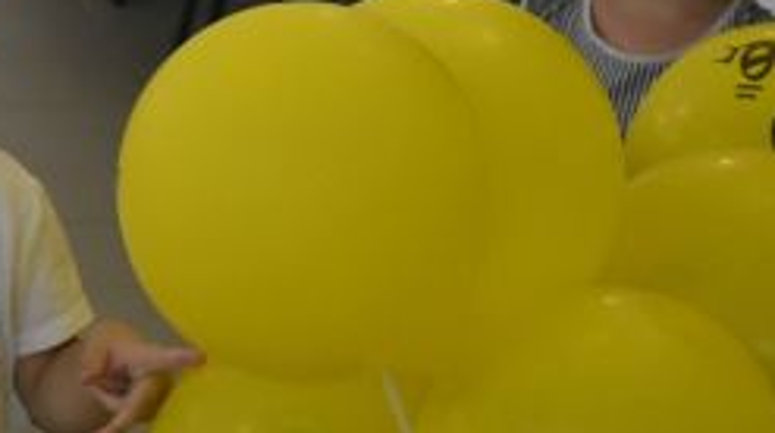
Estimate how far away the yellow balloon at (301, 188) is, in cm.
169.5
